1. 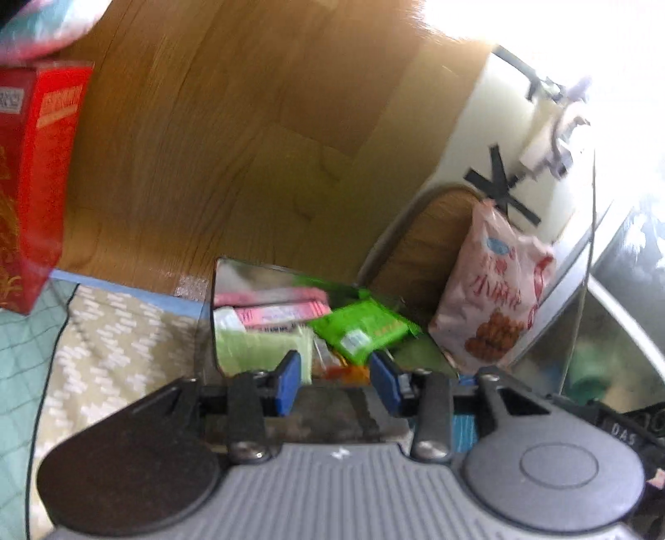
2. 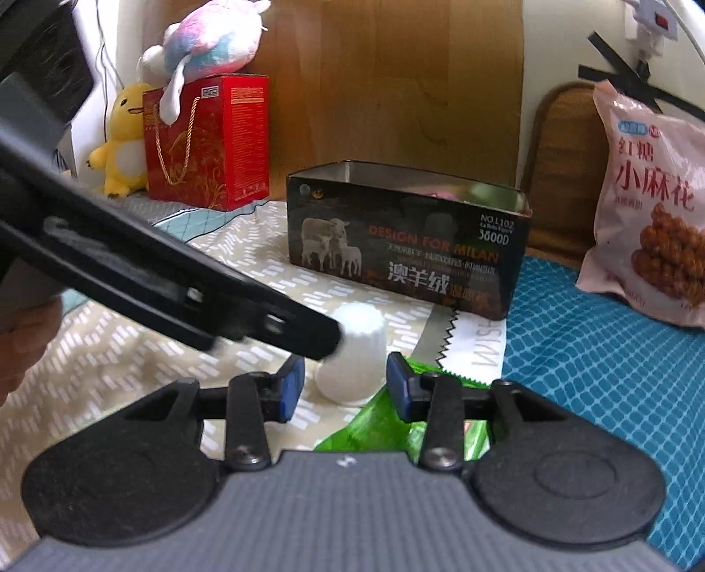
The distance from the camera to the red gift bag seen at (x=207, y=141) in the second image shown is thirty-nine centimetres.
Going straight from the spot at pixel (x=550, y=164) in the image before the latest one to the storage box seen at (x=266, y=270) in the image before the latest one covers thirty-eight centimetres.
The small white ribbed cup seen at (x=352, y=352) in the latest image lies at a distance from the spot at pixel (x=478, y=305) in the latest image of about fourteen centimetres.
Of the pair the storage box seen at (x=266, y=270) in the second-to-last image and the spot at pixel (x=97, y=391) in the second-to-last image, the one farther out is the storage box seen at (x=266, y=270) in the second-to-last image.
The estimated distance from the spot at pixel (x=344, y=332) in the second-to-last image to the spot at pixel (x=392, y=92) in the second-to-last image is twenty-three centimetres.
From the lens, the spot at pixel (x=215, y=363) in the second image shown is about eighteen centimetres away.
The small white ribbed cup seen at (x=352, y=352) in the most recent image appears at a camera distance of fourteen centimetres.
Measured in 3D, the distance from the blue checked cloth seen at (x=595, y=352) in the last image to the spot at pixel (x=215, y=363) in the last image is twenty-six centimetres.
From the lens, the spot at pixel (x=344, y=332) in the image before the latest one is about twenty-five centimetres away.
